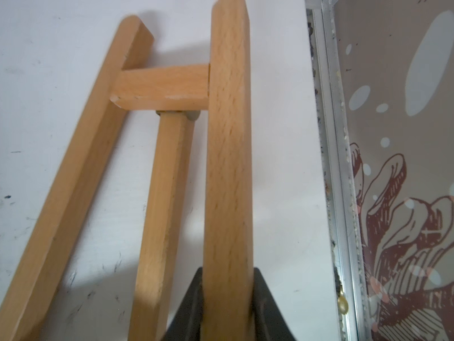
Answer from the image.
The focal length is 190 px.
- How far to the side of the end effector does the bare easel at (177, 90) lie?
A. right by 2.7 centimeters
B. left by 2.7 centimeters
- B
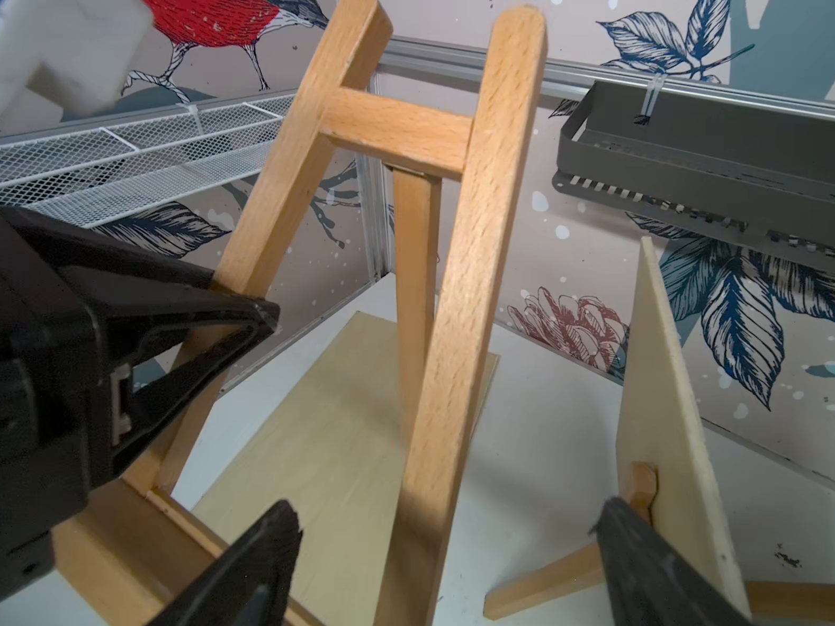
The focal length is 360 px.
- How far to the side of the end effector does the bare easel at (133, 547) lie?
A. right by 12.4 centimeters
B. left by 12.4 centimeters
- B
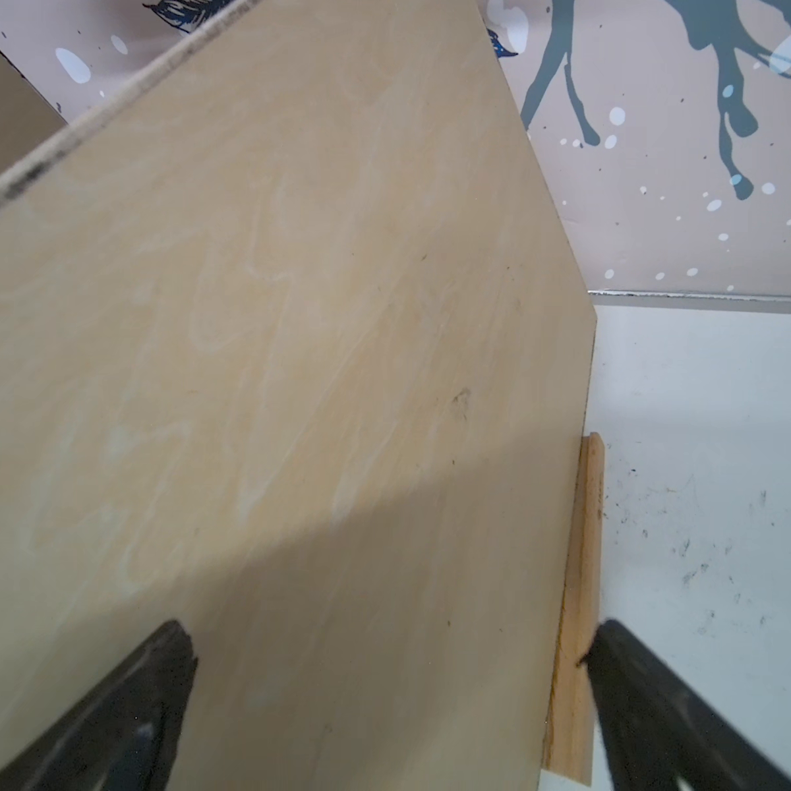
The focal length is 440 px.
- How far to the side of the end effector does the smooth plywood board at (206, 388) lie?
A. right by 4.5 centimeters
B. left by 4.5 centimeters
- B
